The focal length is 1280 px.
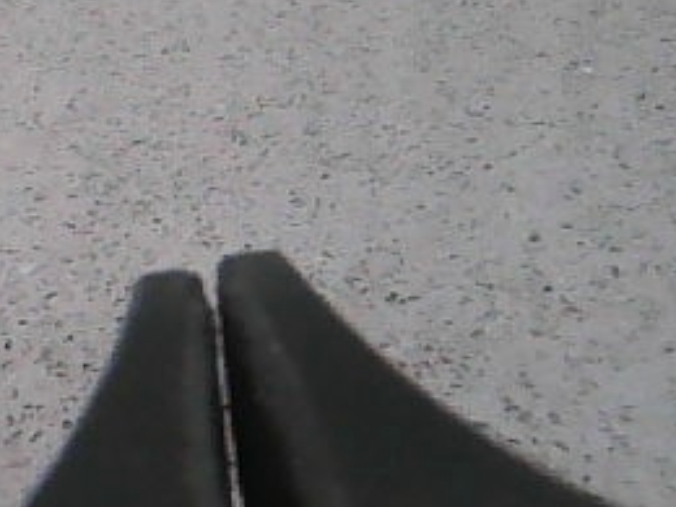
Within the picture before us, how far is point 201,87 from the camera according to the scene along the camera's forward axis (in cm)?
35.9

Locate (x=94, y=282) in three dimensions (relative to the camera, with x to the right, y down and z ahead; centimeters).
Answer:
(-5.3, 0.7, 28.0)

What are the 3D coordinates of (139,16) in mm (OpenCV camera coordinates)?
(-62, -75, 401)

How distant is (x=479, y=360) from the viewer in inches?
10.28

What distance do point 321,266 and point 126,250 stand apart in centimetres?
4.4

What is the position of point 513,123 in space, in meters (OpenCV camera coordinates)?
(0.044, -0.033, 0.340)

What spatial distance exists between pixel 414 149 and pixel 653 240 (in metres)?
0.061

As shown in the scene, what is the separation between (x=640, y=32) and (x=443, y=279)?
0.451ft

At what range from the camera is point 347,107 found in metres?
0.347

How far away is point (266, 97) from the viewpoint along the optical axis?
352 mm

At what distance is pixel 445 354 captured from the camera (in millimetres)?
262

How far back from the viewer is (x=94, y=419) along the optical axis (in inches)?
3.41

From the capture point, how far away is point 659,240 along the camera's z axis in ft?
0.971

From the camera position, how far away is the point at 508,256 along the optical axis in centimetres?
29.0

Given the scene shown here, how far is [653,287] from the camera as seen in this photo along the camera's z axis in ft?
0.923
